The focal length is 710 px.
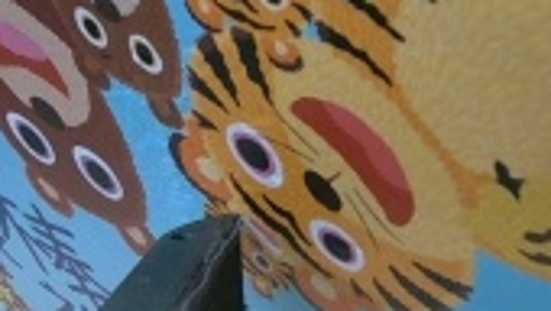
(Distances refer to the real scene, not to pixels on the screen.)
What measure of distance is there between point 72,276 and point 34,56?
0.259 feet

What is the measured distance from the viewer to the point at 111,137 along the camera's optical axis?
0.419ft

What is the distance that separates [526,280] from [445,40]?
34 millimetres

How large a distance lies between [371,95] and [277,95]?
17mm

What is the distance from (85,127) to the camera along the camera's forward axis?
0.431ft

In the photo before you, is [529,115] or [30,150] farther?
[30,150]

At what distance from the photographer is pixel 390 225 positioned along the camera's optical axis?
0.323ft

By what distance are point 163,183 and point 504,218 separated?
61 millimetres

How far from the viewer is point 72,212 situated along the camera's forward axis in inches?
6.86

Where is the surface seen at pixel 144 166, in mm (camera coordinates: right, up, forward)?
(-22, -2, 126)

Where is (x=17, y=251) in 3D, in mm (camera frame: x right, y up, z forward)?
(-74, -29, 217)

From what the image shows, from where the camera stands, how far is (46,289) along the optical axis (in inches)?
8.71

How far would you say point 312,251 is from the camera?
0.12 meters

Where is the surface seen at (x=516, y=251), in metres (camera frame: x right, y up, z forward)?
(0.031, -0.012, 0.085)

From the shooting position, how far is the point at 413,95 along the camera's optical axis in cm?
8.3

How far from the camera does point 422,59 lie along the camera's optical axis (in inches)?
3.09

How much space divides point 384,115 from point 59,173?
96mm

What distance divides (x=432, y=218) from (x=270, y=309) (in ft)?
0.18

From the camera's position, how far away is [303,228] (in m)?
0.10

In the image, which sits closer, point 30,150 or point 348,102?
point 348,102
